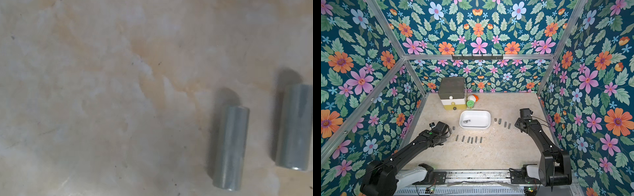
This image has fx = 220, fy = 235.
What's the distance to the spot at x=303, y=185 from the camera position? 5.6 in
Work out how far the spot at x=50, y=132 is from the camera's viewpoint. 5.9 in
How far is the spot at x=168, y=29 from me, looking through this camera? 6.2 in
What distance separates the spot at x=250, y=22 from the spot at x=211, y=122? 2.7 in
